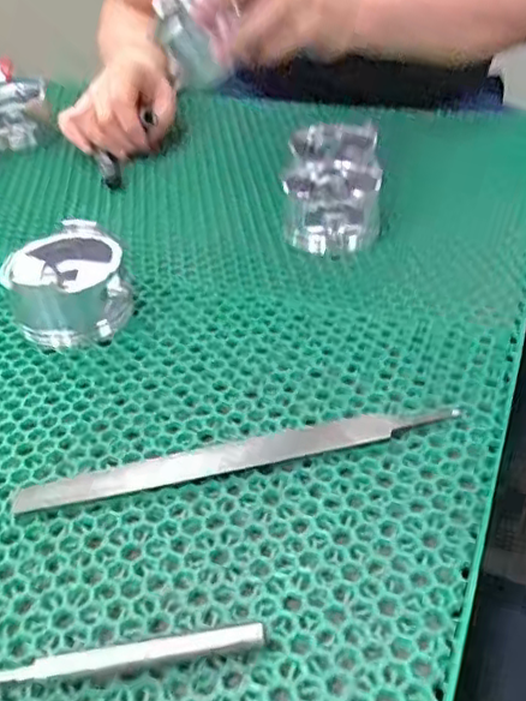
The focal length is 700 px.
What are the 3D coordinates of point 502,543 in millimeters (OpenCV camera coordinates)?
(403, 325, 1143)

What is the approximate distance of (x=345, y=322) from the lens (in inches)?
18.73

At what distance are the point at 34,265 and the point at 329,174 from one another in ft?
0.79

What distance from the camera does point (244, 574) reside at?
0.33m

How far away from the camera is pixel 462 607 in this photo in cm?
30.4

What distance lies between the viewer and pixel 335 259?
0.54m

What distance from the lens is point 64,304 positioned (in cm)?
45.4

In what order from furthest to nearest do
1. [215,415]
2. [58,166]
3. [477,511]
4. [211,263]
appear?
[58,166] > [211,263] > [215,415] > [477,511]

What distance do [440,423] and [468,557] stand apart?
0.09 metres

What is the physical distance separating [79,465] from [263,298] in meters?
0.18

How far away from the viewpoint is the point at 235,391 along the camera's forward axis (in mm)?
428

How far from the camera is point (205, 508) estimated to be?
358mm

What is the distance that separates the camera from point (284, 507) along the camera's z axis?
354 millimetres

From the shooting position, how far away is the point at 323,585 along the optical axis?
318 mm

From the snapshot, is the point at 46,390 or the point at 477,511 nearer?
the point at 477,511

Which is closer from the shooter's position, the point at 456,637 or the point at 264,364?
the point at 456,637

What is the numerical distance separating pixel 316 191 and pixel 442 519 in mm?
326

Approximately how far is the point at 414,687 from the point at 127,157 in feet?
1.87

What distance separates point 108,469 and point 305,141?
37.3cm

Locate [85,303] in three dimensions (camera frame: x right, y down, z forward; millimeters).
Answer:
(-113, -30, 458)

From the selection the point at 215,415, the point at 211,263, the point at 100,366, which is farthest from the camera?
the point at 211,263

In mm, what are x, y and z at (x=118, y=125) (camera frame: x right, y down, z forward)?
(-136, -212, 687)

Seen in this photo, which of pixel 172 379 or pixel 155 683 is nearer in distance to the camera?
pixel 155 683
